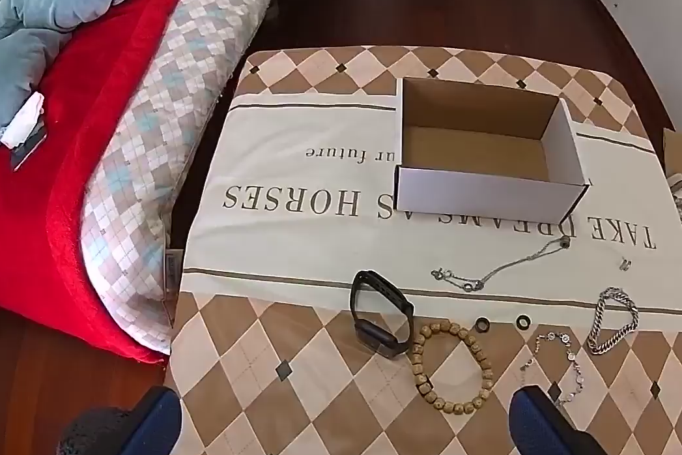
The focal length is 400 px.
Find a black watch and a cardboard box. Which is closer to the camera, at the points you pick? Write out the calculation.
Black watch: pixel (378, 339), depth ≈ 30.9 cm
Cardboard box: pixel (479, 150), depth ≈ 40.9 cm
Comparison: 30.9 < 40.9
Closer to the camera: black watch
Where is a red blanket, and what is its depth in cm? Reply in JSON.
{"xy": [1, 238], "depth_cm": 38.7}
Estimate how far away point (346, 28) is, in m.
1.209
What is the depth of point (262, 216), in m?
0.397
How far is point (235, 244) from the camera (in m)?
0.387
